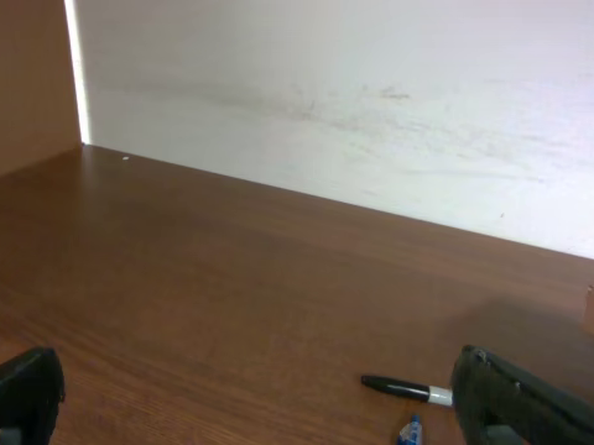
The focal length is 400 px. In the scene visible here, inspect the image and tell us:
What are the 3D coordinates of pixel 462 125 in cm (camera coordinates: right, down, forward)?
(21.7, -12.9, 55.1)

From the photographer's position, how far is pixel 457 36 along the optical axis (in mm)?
509

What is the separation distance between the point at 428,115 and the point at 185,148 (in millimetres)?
385

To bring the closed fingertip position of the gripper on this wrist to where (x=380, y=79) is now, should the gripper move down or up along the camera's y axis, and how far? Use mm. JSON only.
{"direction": "up", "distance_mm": 226}

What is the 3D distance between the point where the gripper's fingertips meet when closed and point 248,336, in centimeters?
26.8

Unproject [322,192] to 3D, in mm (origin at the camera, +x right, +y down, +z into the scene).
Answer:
(38, -48, 643)

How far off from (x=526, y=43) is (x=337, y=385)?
0.450 metres

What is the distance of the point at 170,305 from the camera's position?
0.372 m

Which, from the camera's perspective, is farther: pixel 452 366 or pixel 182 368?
pixel 452 366

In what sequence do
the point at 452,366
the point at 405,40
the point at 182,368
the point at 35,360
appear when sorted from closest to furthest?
the point at 35,360
the point at 182,368
the point at 452,366
the point at 405,40

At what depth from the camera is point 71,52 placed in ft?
2.124

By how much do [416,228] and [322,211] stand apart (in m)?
0.136

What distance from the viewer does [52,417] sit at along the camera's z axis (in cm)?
8.7

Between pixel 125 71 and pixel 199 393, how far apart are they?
0.556m

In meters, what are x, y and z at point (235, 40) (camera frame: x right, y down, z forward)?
(-0.090, -0.264, 0.576)

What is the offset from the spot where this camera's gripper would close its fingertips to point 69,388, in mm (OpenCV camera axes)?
(-156, 88, 182)

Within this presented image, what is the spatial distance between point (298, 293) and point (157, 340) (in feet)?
0.494

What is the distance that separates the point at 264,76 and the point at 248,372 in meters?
0.430

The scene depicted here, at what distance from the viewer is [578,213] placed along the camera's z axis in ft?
1.848

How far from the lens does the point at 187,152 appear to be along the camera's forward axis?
0.673 m

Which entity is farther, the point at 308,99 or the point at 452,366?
the point at 308,99

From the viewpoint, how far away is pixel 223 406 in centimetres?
28.8

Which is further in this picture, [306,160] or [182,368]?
[306,160]

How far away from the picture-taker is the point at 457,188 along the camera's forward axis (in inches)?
23.16

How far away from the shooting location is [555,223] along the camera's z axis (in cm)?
57.6

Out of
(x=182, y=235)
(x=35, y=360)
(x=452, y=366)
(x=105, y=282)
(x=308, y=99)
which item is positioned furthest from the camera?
(x=308, y=99)

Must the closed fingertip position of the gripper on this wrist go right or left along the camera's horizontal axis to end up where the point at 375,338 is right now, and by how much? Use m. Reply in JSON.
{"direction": "right", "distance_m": 0.081}
